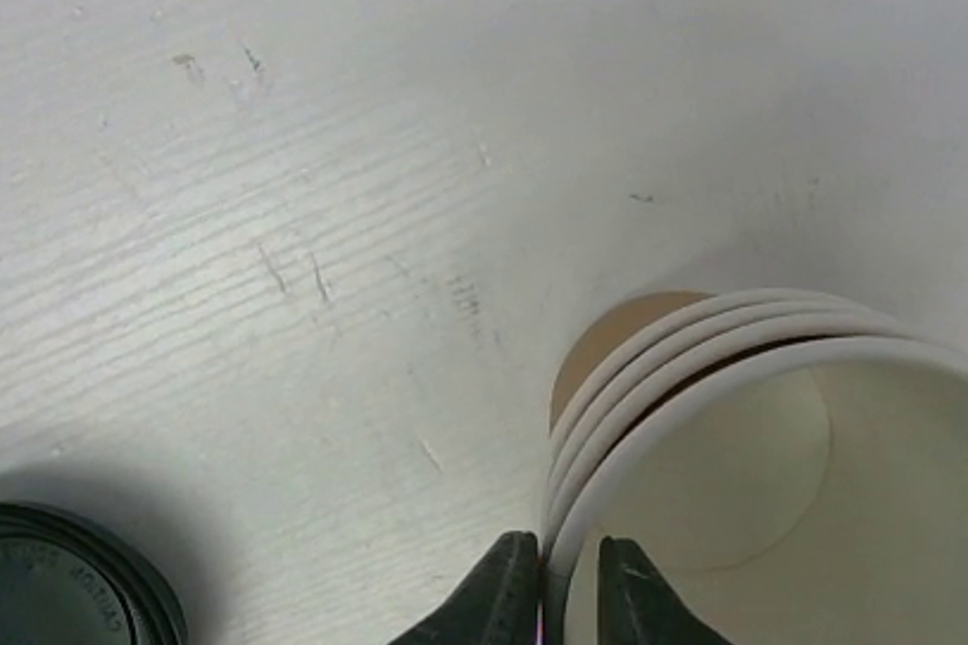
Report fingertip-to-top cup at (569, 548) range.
The gap from the gripper tips to the top cup at (569, 548) is around 1.2 cm.
